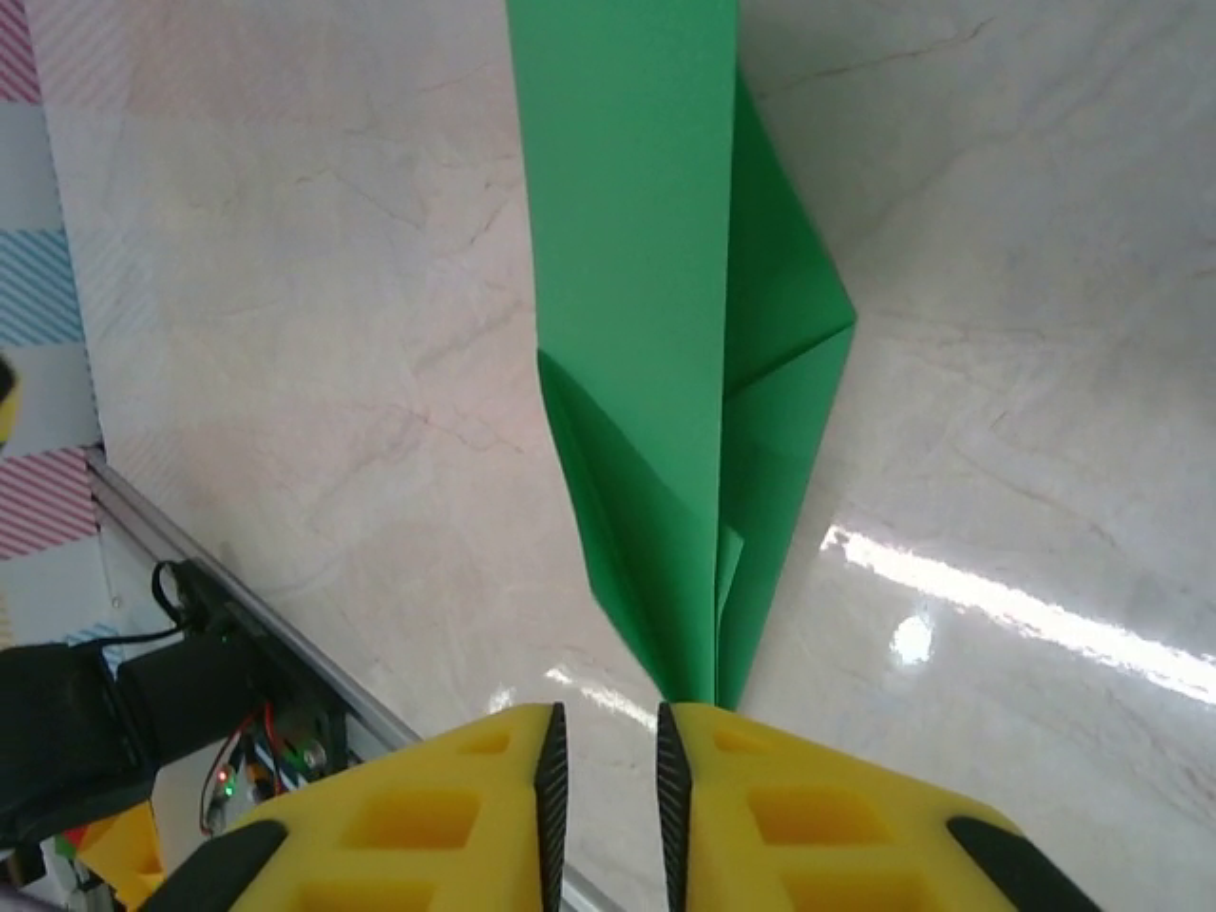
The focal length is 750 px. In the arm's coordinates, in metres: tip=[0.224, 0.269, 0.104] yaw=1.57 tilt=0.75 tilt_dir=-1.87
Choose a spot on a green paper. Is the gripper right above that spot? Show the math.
Green paper: at (745, 365)
Where the gripper would land: (903, 534)
Offset right in the image ≈ -0.039 m
Offset up in the image ≈ 0.034 m
Image right, in the arm's axes = (cos(yaw), sin(yaw)) = (cos(1.57), sin(1.57)) = (0.001, 1.000)
Image up, in the arm's axes = (-sin(yaw), cos(yaw)) = (-1.000, 0.001)
Move = offset right × image right + offset up × image up = -0.039 × (0.001, 1.000) + 0.034 × (-1.000, 0.001) = (-0.034, -0.039) m
Goal = tip + move = (0.224, 0.269) + (-0.034, -0.039) = (0.190, 0.230) m
Distance to move = √((-0.034)² + (-0.039)²) = 0.052 m
Lined up (within 0.02 m)? 0.052 ≥ 0.02, so no
